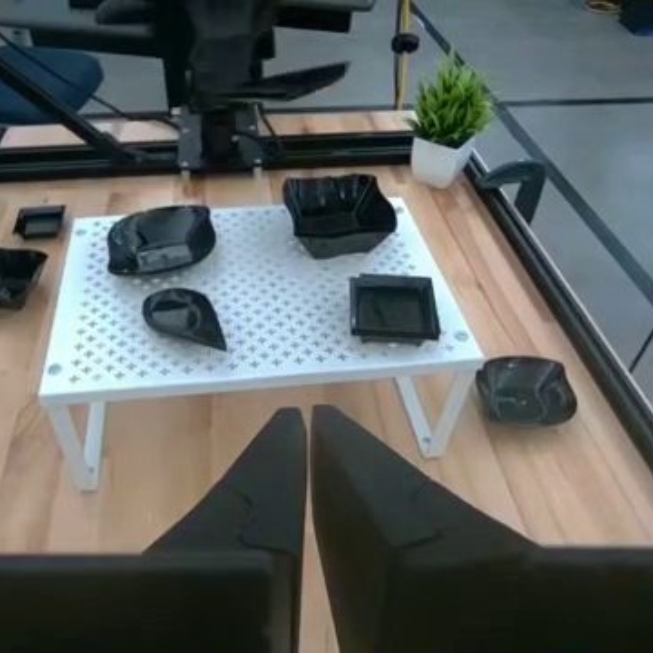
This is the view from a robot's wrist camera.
<question>Does the small black plate at (392, 300) have a width larger than 1 inch?</question>
<answer>yep</answer>
<question>Which direction, right or left, would a robot push the teardrop-shaped mini plate at (178, 311) to get it to the small black plate at (392, 300)?</question>
<answer>right</answer>
